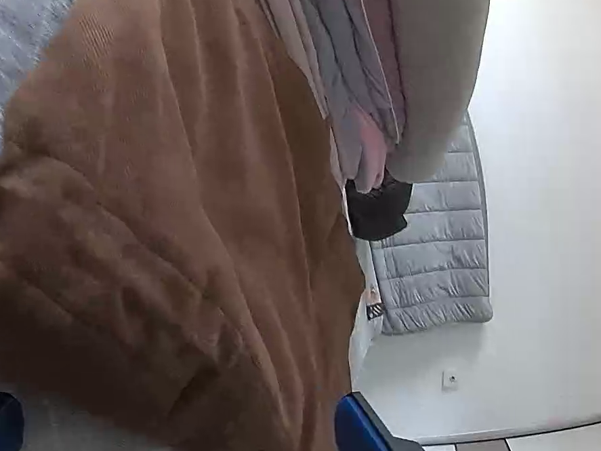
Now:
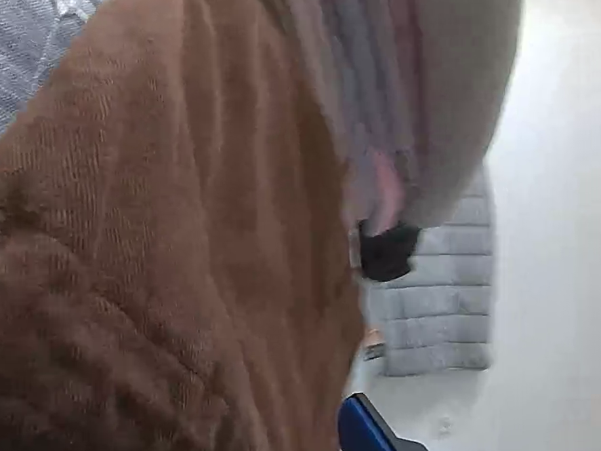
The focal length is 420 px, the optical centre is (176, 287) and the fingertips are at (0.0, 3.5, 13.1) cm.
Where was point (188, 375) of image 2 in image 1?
[186, 282]
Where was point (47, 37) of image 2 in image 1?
[42, 15]
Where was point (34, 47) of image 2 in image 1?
[32, 24]
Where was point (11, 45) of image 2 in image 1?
[12, 22]
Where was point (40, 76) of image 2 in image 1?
[39, 50]
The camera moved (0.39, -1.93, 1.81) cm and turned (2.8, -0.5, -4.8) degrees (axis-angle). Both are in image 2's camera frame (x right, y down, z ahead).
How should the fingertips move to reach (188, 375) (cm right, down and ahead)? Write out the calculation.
Same point in image 1: (186, 282)
Lens distortion: small
With the camera's turn undone = (186, 282) rotated by (-2.8, 0.5, 4.8) degrees = (189, 304)
Parallax in y = 304 - 375 = -71 px
Pixels from centre = 304 - 287 = 17 px
Depth = (focal length * move down - pixels from centre * move ahead) / parallax = (420 * (-1.93) - 17 * 1.81) / (-71) = (-810.6 - 30.77) / (-71) = -841.37 / (-71) = 11.9 cm
Right of the camera = (x - centre x) * depth / focal length = (188 - 176) * 11.9 / 420 = 0.3 cm
Down from the camera = (y - centre y) * depth / focal length = (375 - 287) * 11.9 / 420 = 2.5 cm
Offset = (right, down, depth) - fingertips = (0.3, 2.5, 11.9) - (0.0, 3.5, 13.1) = (0.3, -1.0, -1.2) cm
Between the fingers? maybe
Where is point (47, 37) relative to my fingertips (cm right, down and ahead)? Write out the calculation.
Same point in image 1: (42, 15)
Lens distortion: too large to triangulate
Depth ~ 14.8 cm
Right of the camera ~ -5.4 cm
Down from the camera ~ -10.5 cm
Offset = (right, down, depth) - fingertips = (-5.4, -10.5, 14.8) - (0.0, 3.5, 13.1) = (-5.4, -14.0, 1.7) cm
Between the fingers? no
